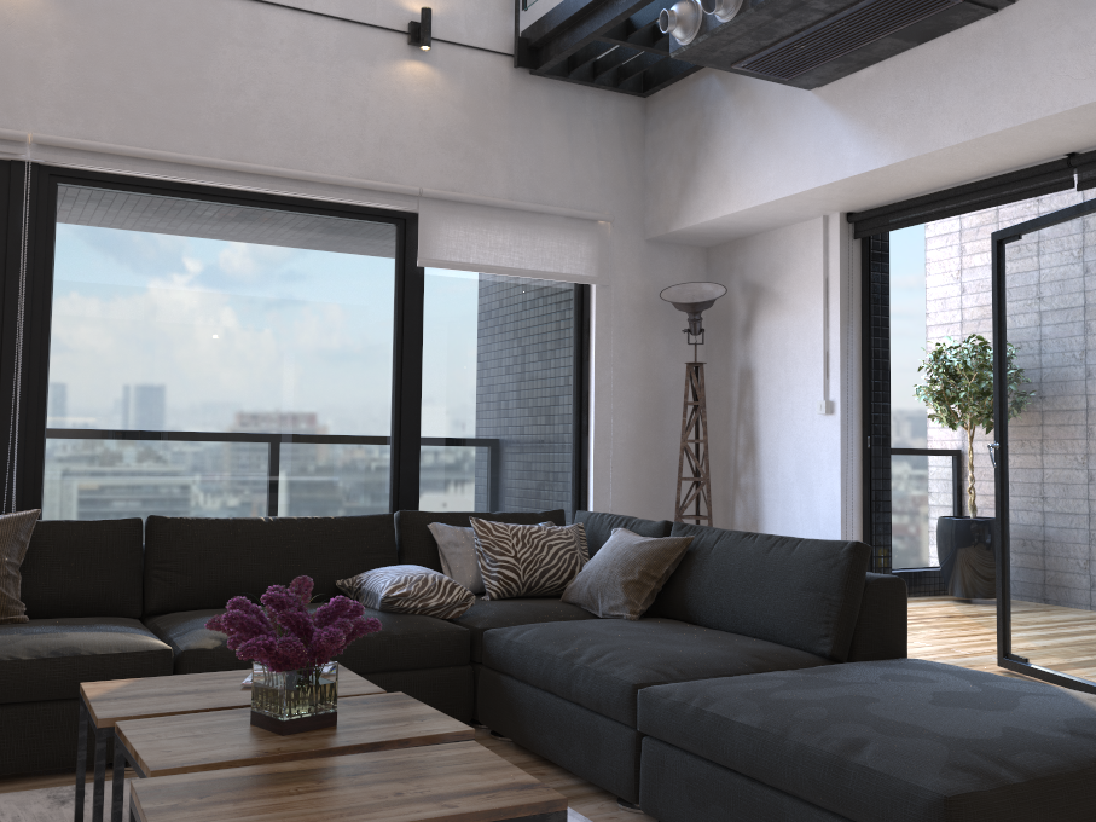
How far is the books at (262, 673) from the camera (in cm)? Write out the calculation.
Endpoints: (243, 679), (337, 677)
Actual size ~ 24.2 cm
Apparent size = sqrt((337 - 243)**2 + (679 - 677)**2) = 94 px
Focal length ~ 1070 px
Distance from the camera = focal length * actual size / apparent size = 1070 * 24.2 / 94 = 275.5 cm
